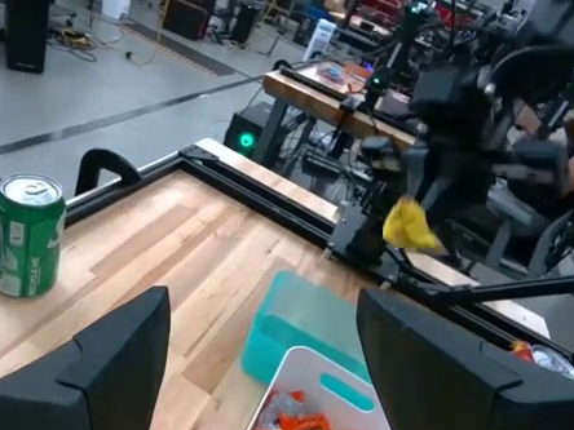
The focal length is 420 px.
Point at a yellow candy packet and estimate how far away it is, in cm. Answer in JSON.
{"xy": [406, 231], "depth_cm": 38.1}
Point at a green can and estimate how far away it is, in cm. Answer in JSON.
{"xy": [27, 205], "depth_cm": 37.2}
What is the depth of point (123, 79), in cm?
363.1
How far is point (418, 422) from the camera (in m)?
0.079
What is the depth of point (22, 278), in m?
0.416
